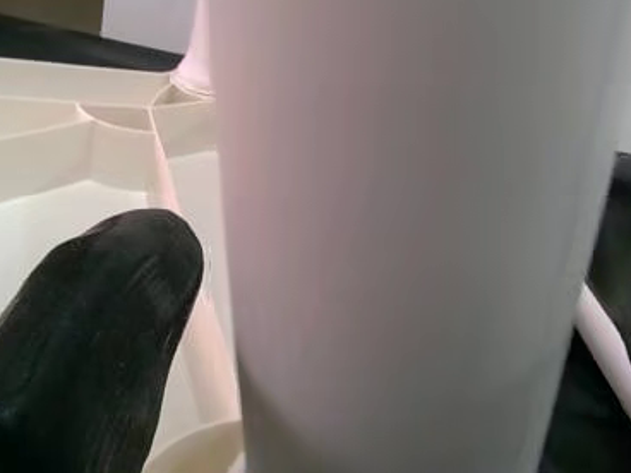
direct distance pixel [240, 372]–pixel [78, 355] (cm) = 2.2
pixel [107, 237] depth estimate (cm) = 8.5
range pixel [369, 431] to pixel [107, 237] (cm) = 3.9
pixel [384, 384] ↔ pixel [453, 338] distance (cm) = 0.8
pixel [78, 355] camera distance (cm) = 6.7
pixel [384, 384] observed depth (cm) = 6.9
